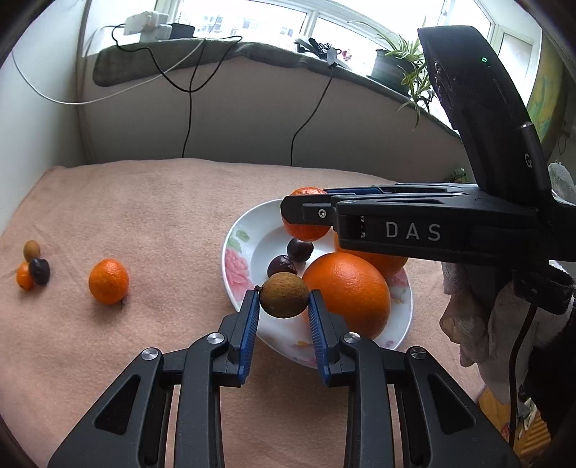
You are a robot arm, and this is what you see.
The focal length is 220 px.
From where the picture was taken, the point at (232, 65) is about 303 mm away.
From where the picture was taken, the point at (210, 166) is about 294 mm away.
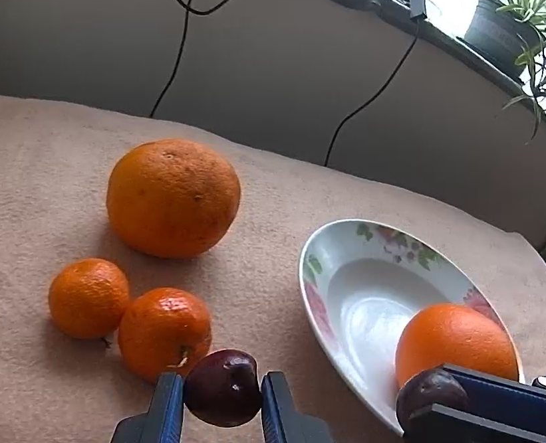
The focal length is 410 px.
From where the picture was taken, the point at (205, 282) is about 222 mm away.
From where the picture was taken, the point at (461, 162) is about 625 mm away.
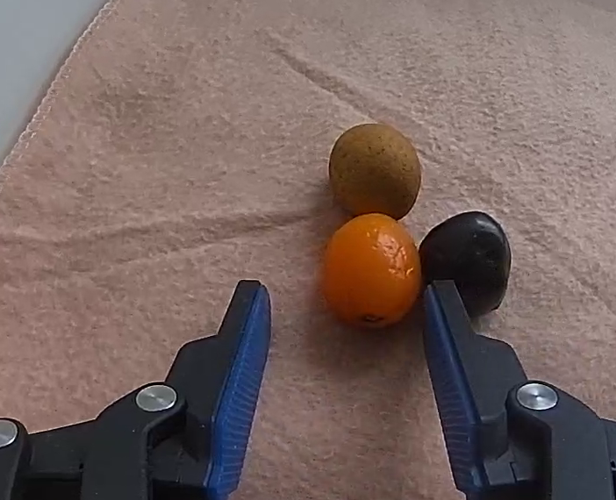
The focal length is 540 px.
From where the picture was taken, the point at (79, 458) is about 75 mm away.
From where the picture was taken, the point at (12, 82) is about 130 mm away.
